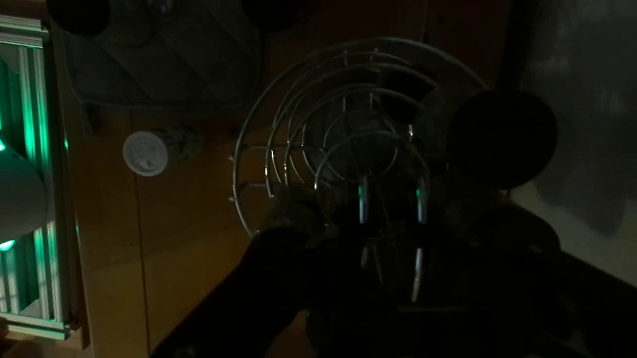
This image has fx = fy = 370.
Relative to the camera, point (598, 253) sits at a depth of 27 centimetres.
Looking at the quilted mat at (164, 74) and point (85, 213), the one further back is point (85, 213).
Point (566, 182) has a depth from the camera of 31 centimetres.
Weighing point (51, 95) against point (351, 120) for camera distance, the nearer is point (351, 120).
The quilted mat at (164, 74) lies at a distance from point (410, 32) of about 26 centimetres.
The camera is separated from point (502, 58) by 37 centimetres.
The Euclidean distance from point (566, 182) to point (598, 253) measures 6 centimetres.
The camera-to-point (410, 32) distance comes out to 37 centimetres.
